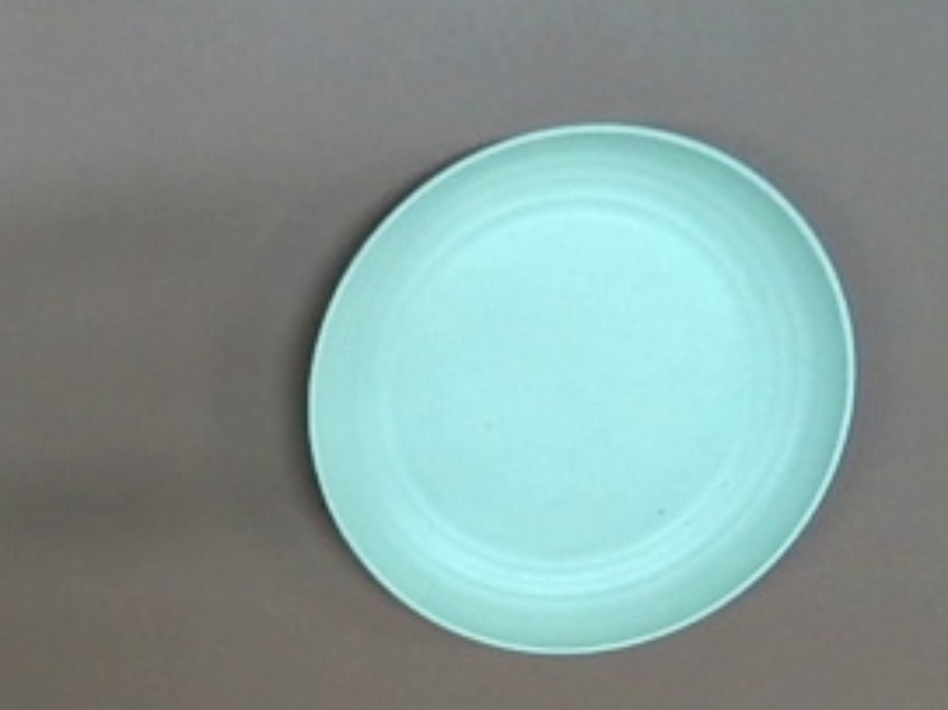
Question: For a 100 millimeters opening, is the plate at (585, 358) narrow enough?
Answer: No

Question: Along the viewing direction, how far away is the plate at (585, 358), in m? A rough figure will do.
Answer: Approx. 0.57 meters

